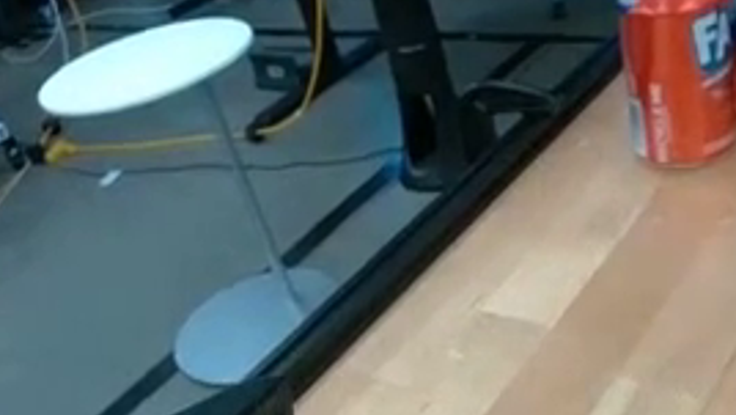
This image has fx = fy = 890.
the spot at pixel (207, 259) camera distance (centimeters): 263.4
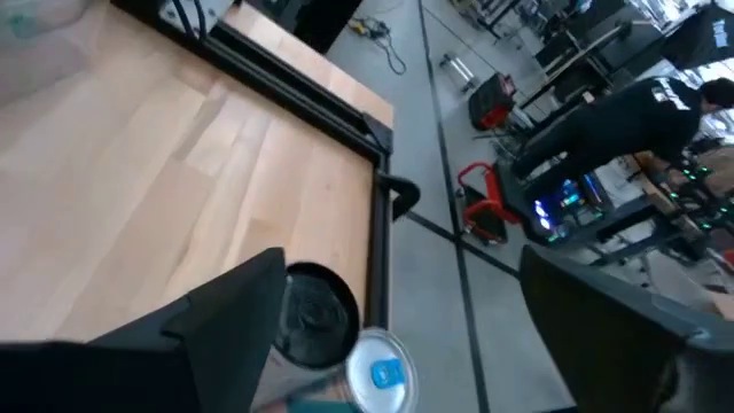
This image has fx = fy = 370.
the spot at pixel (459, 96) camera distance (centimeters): 389.8
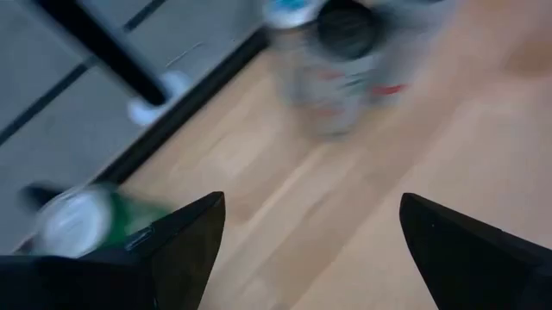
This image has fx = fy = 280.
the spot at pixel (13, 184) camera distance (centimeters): 140.5
